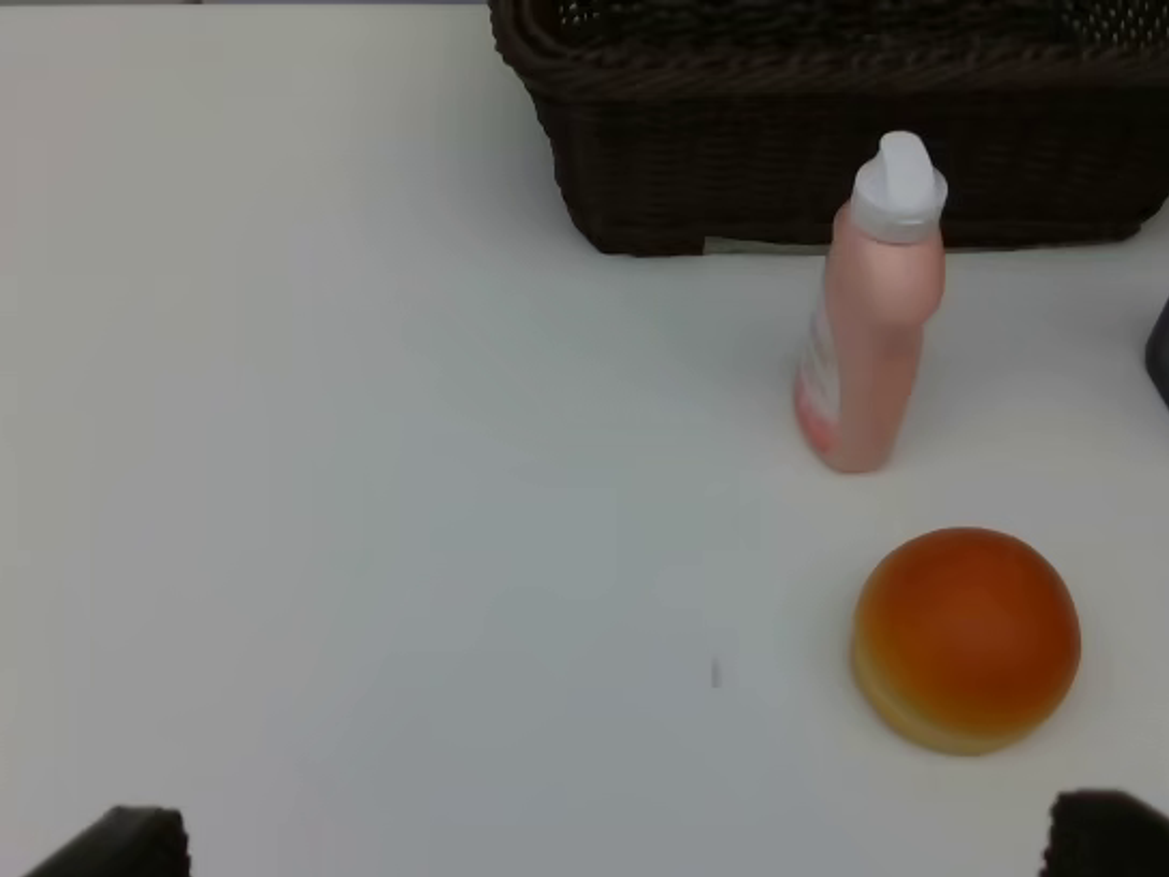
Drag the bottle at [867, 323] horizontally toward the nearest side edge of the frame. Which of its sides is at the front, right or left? right
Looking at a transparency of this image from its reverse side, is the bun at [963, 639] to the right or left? left
